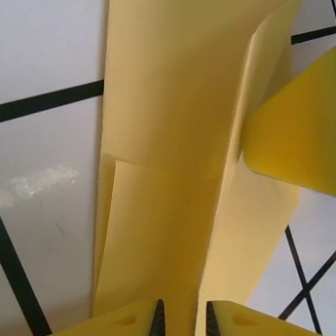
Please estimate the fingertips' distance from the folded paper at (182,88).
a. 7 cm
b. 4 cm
a.
